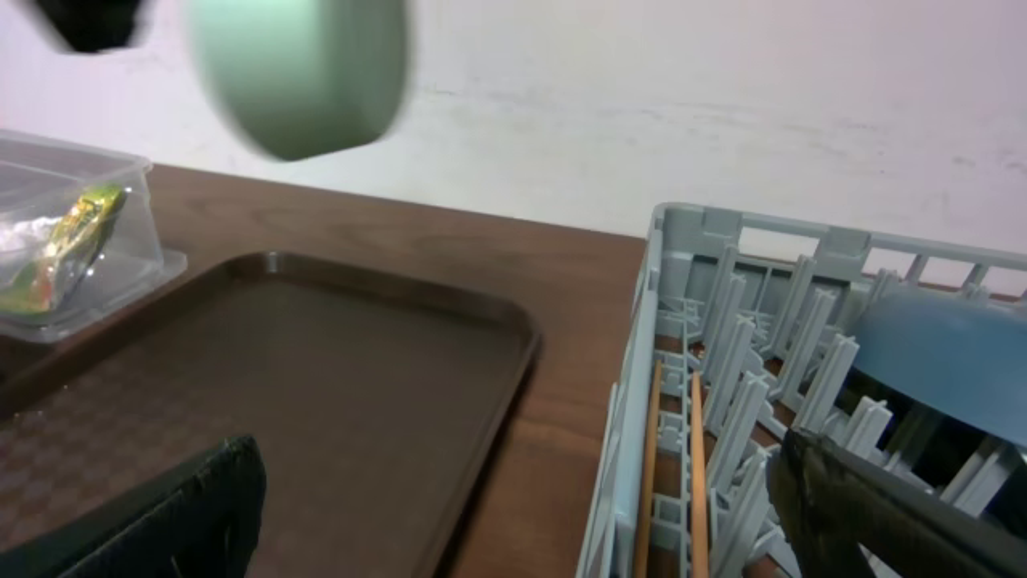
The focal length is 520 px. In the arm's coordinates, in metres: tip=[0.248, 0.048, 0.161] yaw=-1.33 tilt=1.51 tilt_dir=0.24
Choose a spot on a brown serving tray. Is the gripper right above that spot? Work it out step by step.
Brown serving tray: pixel (358, 363)
Spot straight below the gripper: below the picture
Offset right in the picture ~ -0.105 m
Offset up in the picture ~ 0.239 m
Picture right, in the arm's axes = (cos(yaw), sin(yaw)) = (cos(-1.33), sin(-1.33)) = (0.238, -0.971)
Picture up, in the arm's axes = (-sin(yaw), cos(yaw)) = (0.971, 0.238)
Move = offset right * picture right + offset up * picture up = -0.105 * (0.238, -0.971) + 0.239 * (0.971, 0.238) = (0.207, 0.159) m
Goal = tip + move = (0.248, 0.048) + (0.207, 0.159) = (0.455, 0.207) m
Length of the move = sqrt(0.207**2 + 0.159**2) = 0.261 m
Lined up (within 0.02 m)? 0.261 >= 0.02, so no
